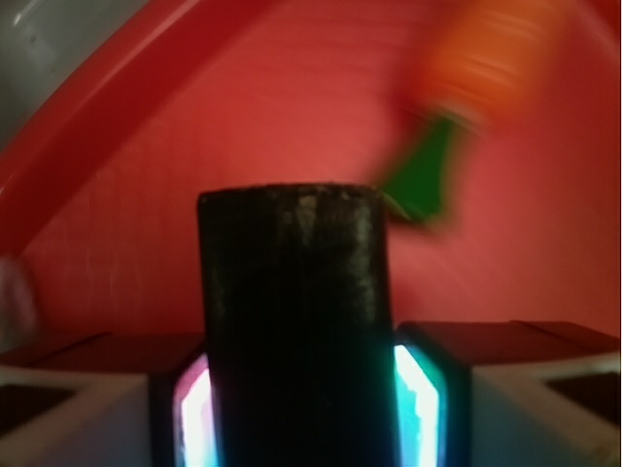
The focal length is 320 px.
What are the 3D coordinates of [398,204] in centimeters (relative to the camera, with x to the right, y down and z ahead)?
(3.5, -1.1, 10.9)

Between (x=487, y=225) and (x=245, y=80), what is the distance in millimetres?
101

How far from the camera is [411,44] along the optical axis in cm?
11.4

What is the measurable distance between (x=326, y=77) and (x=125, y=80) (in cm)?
6.7

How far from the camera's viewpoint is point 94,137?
10.2 cm

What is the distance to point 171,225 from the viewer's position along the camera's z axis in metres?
0.110

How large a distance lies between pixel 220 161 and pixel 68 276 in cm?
6.7

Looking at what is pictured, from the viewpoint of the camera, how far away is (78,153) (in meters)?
0.101

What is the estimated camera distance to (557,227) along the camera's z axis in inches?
4.45

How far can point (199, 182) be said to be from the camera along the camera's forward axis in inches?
4.38

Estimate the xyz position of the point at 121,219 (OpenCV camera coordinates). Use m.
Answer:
(-0.060, -0.007, 0.109)

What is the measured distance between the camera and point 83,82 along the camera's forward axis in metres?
0.091

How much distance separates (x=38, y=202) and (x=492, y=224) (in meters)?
0.159

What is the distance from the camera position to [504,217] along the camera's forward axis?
0.114m

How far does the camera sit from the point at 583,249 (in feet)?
0.370

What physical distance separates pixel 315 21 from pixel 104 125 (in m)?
0.082

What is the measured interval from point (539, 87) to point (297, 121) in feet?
0.314

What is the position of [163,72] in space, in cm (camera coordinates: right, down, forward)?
(-4.3, -5.4, 10.2)
